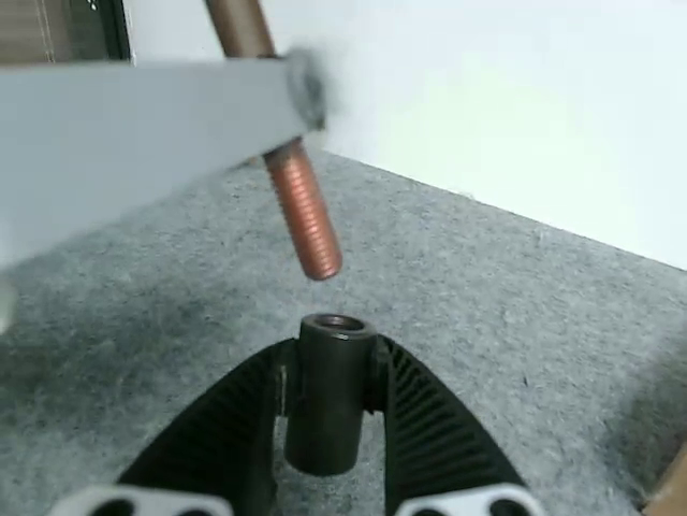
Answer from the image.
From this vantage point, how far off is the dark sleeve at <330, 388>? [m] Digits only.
0.117
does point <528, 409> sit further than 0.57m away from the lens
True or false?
false
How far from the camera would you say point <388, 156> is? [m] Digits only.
0.519
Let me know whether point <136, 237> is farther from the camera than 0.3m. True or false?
true
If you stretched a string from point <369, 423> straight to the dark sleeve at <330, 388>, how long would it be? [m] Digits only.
0.145
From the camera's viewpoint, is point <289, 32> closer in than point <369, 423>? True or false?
false
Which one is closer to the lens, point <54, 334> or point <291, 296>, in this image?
point <54, 334>
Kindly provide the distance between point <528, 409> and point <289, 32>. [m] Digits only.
0.441
